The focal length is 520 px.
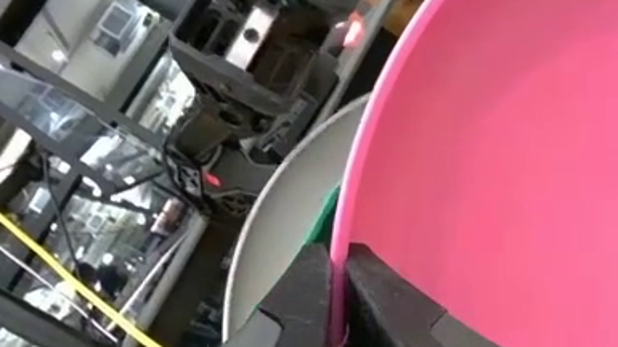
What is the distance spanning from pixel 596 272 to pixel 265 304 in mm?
110

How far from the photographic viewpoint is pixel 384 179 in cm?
12.4

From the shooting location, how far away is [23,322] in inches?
27.83

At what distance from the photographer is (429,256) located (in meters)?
0.133

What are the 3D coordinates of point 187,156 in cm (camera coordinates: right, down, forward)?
(-12.0, -1.6, 50.2)

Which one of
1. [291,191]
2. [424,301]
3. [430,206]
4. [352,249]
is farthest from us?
[291,191]

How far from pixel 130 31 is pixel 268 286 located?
9.667 feet

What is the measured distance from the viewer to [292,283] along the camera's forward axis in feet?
0.286

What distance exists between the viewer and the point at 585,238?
0.481ft

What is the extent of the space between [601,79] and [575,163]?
23 millimetres

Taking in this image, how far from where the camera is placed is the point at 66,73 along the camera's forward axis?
2.806 metres

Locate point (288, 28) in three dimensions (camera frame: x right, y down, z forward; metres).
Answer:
(-0.009, -0.063, 0.227)

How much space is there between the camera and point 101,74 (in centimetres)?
285.9

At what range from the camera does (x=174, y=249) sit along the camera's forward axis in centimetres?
75.1

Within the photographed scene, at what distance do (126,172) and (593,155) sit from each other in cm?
71.9

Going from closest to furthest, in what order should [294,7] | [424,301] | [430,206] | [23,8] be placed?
[424,301]
[430,206]
[294,7]
[23,8]

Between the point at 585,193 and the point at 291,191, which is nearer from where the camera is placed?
the point at 585,193

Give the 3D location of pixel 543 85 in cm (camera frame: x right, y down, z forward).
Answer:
(6.2, -2.3, 14.1)

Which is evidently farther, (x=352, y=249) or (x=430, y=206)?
(x=430, y=206)

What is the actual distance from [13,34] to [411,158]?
122.71 inches

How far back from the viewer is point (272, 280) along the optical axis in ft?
0.972

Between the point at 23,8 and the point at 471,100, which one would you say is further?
the point at 23,8

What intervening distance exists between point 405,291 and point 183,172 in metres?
0.466
